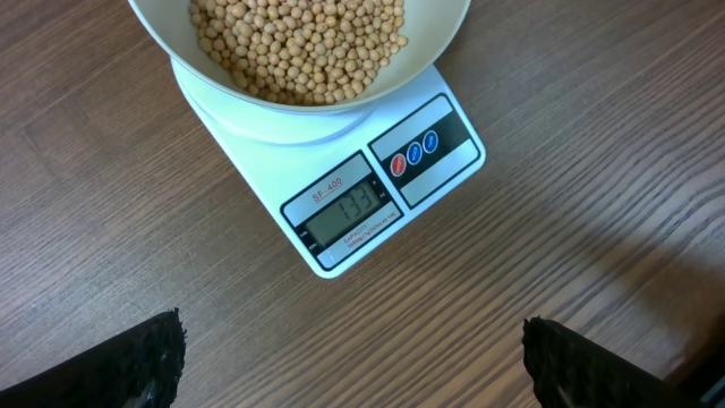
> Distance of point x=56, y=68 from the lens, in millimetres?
244 mm
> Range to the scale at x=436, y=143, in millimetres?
261 mm
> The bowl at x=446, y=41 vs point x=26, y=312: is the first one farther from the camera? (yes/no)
no
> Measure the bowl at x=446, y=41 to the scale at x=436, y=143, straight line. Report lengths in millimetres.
91 mm
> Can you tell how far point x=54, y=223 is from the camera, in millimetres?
241 mm
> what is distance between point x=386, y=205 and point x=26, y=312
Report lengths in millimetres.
247 mm
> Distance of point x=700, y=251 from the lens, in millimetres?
312 mm
